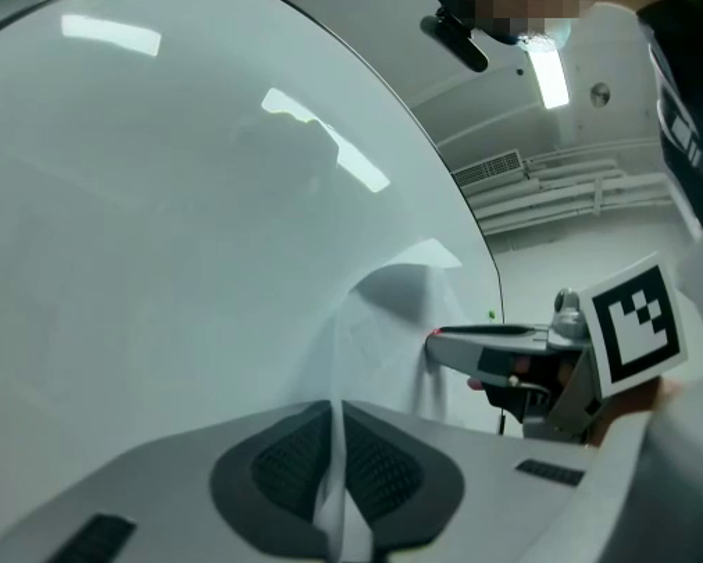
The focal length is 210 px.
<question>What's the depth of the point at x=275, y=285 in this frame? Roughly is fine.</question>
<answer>9 cm</answer>
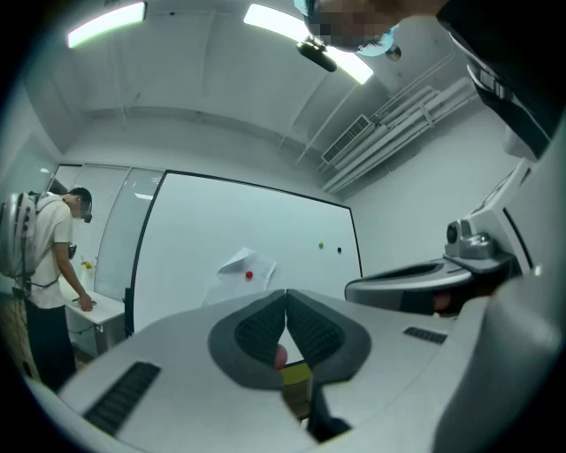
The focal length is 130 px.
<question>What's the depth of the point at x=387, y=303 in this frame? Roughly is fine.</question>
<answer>7 cm</answer>
